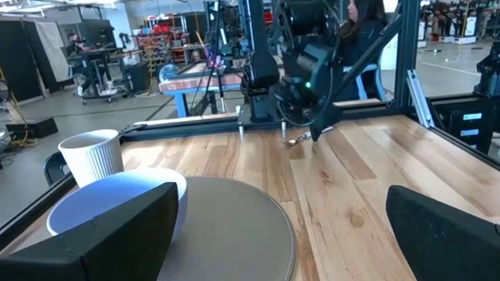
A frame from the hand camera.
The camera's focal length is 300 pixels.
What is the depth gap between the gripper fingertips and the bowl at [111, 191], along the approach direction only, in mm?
251 millimetres.

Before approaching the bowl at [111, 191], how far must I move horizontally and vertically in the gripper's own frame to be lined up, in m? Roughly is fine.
Left: 0.21 metres; down: 0.13 metres.

